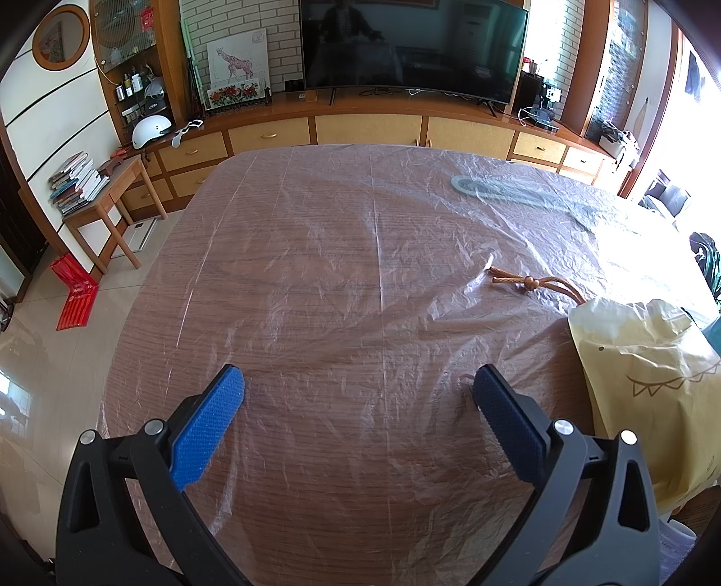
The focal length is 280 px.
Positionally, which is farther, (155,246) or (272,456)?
(155,246)

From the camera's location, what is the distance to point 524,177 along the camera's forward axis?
209mm

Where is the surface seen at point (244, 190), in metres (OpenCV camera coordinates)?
(-0.084, -0.077, 0.182)

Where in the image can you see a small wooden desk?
(107, 199)

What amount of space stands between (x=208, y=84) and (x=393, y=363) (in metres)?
1.89

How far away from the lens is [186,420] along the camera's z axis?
0.216 feet

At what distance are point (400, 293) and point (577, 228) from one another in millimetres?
175

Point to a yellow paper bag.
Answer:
[645, 382]

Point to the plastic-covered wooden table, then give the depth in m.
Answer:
[361, 278], 0.134 m

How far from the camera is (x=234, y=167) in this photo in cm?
20.5

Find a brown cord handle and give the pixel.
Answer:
[531,284]

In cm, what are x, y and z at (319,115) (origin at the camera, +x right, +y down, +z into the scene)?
(-18.4, -85.1, 109.9)

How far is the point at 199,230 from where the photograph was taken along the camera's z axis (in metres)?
0.16

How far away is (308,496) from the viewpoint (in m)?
0.08

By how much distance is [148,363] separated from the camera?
0.10 meters

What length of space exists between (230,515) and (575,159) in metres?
2.18

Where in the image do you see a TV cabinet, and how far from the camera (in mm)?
(369, 125), 1167 mm

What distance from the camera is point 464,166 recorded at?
0.21 metres

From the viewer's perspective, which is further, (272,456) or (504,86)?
(504,86)

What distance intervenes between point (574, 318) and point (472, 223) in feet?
0.28

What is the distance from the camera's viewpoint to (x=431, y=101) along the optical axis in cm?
120.3

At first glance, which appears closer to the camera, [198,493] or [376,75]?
[198,493]
